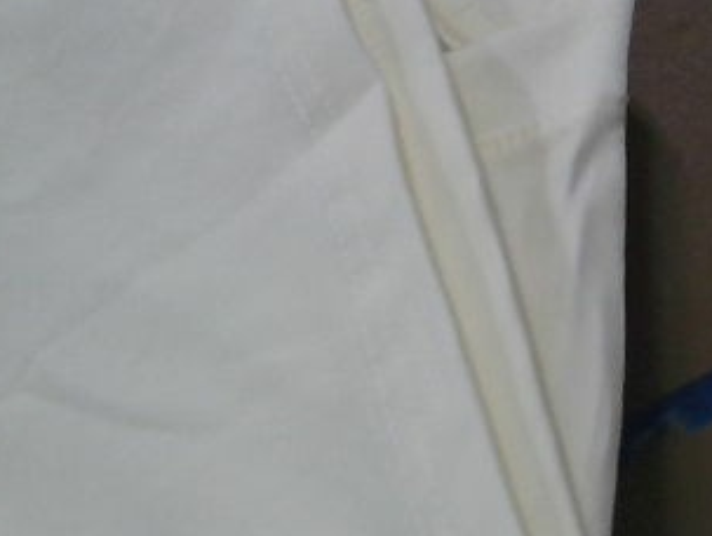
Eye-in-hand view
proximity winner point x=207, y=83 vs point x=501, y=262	Point x=501, y=262
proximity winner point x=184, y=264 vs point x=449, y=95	Point x=449, y=95
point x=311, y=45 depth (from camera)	26.1 cm
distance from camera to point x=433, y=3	25.1 cm
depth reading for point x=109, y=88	28.4 cm
